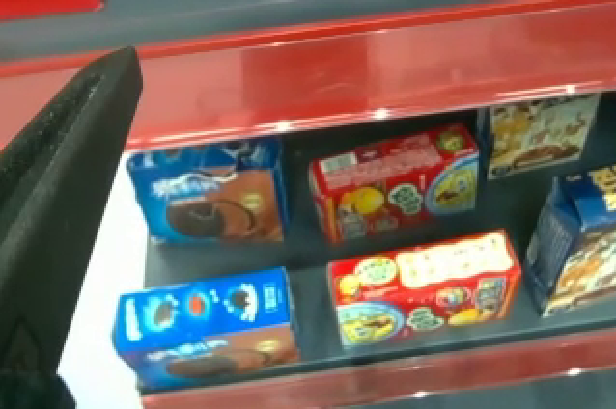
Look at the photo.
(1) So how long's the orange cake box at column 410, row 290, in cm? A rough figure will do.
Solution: about 13cm
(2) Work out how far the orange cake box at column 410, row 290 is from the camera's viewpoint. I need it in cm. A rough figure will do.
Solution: about 44cm
